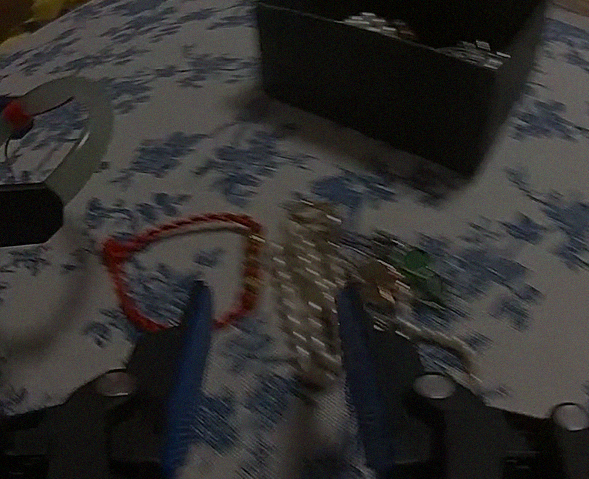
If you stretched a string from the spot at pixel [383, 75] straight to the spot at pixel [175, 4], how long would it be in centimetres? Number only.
26.1
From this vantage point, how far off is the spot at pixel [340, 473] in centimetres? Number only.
12.7
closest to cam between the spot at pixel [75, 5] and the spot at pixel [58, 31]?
spot at pixel [58, 31]
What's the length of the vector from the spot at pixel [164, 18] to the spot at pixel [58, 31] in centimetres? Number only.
10.6
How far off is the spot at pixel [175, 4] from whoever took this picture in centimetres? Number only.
36.2
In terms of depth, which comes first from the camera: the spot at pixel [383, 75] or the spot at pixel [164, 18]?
spot at pixel [383, 75]
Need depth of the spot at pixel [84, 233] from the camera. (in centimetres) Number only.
19.2
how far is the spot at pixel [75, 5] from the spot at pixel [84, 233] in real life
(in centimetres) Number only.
55.8
